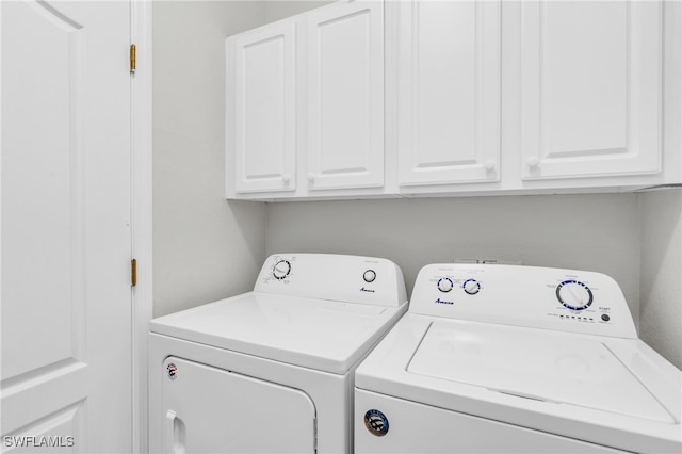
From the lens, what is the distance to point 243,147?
1.59m

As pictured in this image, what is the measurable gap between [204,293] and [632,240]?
175 centimetres

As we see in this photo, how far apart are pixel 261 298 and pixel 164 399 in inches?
21.3

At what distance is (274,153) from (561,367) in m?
1.28

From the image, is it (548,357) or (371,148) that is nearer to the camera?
(548,357)

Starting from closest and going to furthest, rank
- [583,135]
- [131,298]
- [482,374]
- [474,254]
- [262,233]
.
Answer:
1. [482,374]
2. [583,135]
3. [131,298]
4. [474,254]
5. [262,233]

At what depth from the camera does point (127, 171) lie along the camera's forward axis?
3.98 ft

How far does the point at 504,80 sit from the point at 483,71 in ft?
0.25

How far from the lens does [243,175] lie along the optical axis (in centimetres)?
159

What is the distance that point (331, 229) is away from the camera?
5.83 feet

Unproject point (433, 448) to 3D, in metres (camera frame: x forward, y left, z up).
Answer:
(0.74, -0.20, -0.49)

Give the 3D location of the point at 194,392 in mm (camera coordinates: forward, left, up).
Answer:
(1076, 472, -534)

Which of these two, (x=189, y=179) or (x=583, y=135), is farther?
(x=189, y=179)

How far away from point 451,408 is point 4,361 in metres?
1.17

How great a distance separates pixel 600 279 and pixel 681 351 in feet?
0.85

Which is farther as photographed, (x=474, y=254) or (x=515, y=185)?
(x=474, y=254)

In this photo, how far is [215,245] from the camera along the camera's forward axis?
1589 millimetres

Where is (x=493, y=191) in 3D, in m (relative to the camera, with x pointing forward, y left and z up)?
(1.16, -0.53, 0.12)

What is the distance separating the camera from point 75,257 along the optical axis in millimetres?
1065

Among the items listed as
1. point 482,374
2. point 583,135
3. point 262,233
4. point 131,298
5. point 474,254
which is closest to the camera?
point 482,374

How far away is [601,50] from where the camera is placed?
38.7 inches

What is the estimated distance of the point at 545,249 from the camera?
1358 mm

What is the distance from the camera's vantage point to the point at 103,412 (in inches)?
45.5
